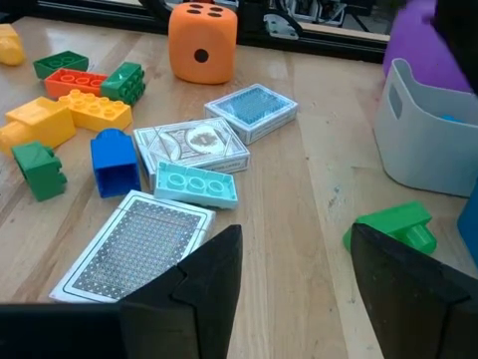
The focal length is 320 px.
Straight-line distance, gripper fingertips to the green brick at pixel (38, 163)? 215 mm.
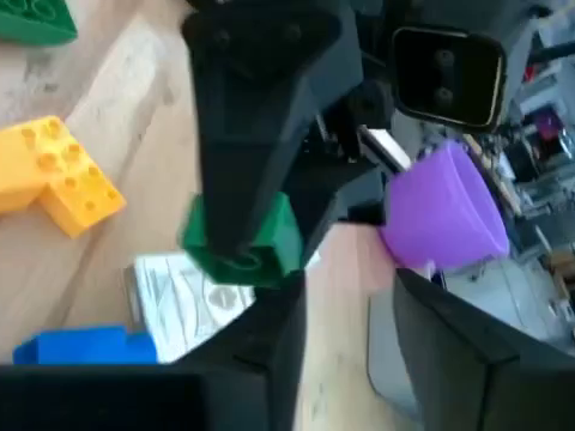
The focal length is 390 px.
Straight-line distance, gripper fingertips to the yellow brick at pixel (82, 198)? 175 mm.
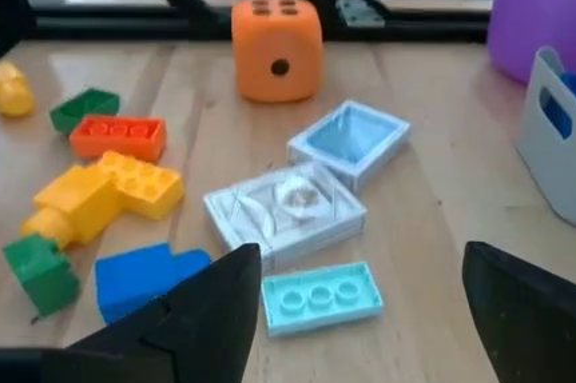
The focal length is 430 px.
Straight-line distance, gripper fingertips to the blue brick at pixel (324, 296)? 140 mm.
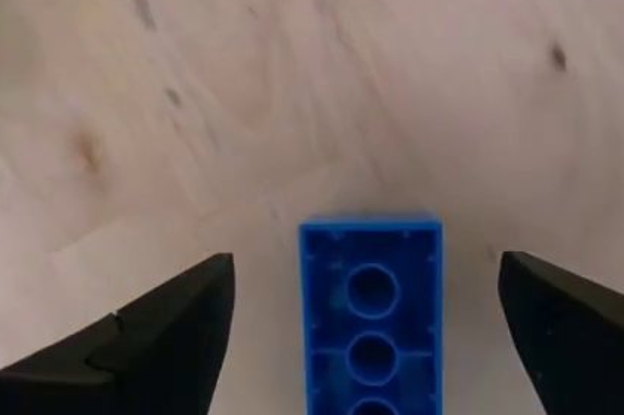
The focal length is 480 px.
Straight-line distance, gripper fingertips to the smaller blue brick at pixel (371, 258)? 3 mm.
